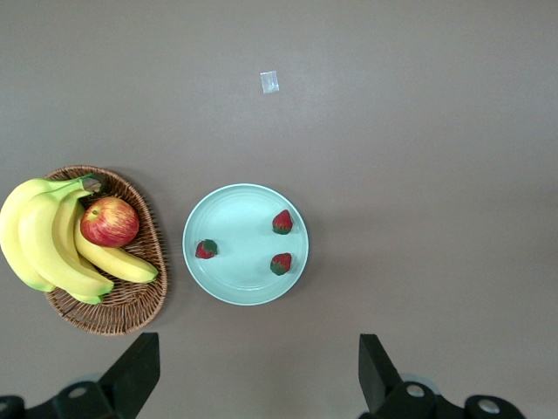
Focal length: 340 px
Q1. What move in the plane normal to the approach direction makes the tool tip face the apple head-on (cm)? Format: JSON Use signs: + is right and up.
A1. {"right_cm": -23, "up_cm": 2}

Q2. how far should the hand go to the side and up or down to be in front of the pale mint plate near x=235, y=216
I need it in cm. Format: JSON Use signs: + is right and up.
A2. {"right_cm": -6, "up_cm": 2}

Q3. What is the red strawberry near x=282, y=223's position relative to the fingertips, in the tool frame (cm)? Format: JSON Count right and up and forward as positive.
A3. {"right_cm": 1, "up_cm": 2, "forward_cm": 35}

